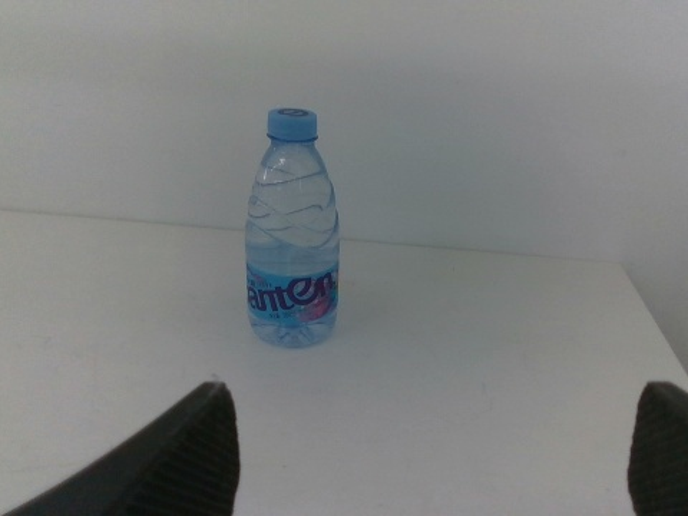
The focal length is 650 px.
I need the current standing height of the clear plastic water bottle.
16.2cm
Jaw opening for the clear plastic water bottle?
6.4cm
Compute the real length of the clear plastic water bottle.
16.6cm
